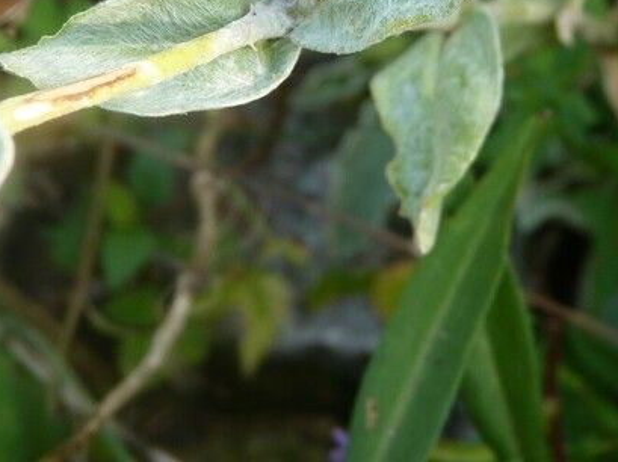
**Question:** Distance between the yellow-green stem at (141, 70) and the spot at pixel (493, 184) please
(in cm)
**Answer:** 9.7 centimetres

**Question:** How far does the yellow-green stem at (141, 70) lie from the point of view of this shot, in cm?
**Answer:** 20.9 centimetres

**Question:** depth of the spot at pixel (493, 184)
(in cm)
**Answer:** 29.3 centimetres

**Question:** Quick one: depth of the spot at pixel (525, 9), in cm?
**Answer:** 32.6 centimetres

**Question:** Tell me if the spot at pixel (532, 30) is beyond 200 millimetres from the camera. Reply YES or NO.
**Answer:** YES

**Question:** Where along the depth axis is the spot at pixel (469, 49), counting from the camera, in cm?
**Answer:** 27.1 centimetres

